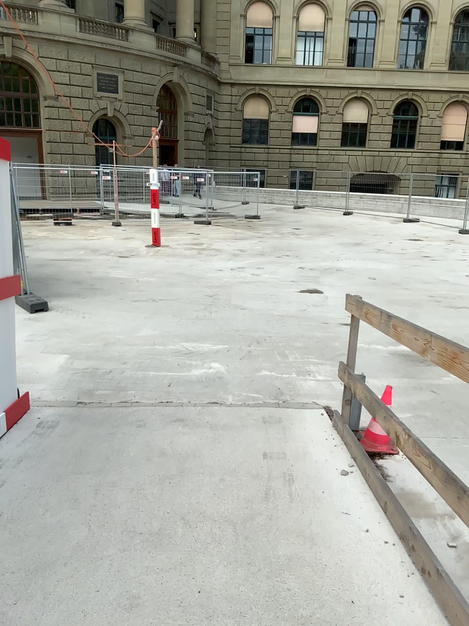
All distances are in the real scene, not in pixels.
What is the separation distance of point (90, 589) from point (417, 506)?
6.93ft

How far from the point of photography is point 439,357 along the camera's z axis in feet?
7.70

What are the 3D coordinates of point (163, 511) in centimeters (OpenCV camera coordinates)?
(-39, 107, 279)

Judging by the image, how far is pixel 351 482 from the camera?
10.4 feet

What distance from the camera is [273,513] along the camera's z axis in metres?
2.80

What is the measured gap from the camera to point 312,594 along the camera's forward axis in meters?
2.20

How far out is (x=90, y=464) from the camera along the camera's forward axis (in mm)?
3311

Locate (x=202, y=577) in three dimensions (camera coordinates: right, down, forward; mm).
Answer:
(-143, 1162, 2277)

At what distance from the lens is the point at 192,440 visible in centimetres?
371

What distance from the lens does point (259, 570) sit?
2.34m

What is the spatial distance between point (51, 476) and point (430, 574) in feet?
7.08

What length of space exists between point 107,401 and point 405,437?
2716mm

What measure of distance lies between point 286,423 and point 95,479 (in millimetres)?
1551

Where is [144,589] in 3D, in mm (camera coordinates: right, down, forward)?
(-385, 1171, 2195)

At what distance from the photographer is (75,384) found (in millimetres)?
4832

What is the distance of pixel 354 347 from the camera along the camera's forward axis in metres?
3.72

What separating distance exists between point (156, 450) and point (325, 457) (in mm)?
1140
